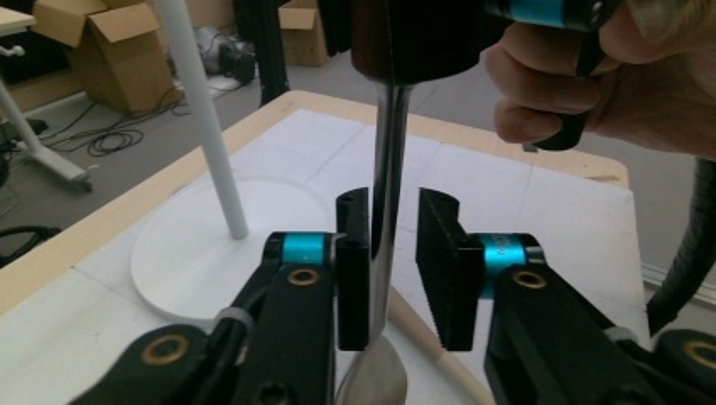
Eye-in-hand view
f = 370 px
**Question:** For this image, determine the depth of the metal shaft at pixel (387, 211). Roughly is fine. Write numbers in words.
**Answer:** nine centimetres

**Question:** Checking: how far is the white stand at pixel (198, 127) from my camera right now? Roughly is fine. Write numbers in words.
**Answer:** thirty centimetres

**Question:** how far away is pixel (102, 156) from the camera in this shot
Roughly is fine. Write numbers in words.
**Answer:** one hundred sixty-five centimetres

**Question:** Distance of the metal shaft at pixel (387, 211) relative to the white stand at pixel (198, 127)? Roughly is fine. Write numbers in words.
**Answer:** twenty-five centimetres

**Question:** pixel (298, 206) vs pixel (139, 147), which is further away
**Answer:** pixel (139, 147)

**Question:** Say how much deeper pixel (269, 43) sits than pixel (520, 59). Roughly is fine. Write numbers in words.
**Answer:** one hundred sixteen centimetres

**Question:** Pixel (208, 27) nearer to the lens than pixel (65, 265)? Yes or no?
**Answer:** no

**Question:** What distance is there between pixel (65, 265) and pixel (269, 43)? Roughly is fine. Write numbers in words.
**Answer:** one hundred twelve centimetres

